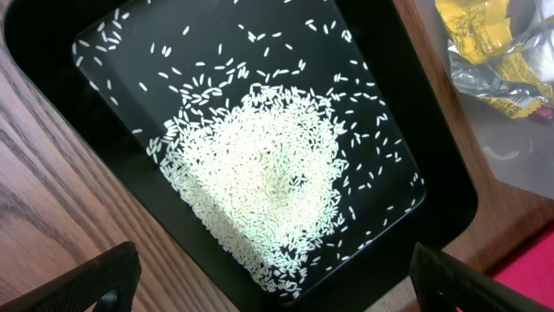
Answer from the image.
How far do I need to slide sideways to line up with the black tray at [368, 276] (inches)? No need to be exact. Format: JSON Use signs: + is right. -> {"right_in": 3}
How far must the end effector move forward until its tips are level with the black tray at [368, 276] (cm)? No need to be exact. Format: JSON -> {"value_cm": 9}
